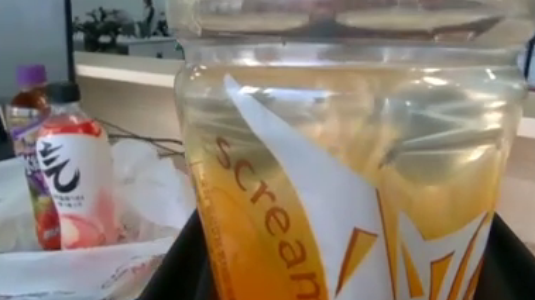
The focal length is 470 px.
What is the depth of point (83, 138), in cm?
43.5
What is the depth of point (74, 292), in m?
0.45
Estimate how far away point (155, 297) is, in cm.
8.8
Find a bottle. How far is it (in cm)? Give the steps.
Position in the image: (72, 142)
Edges: (66, 82), (84, 247)
Size in the image = √((84 - 66)² + (247 - 82)²) = 166 px
True size ≈ 16.2 cm
Distance from the camera = focal length · true size / size in the image = 470 · 16.2 / 166 = 45.9 cm
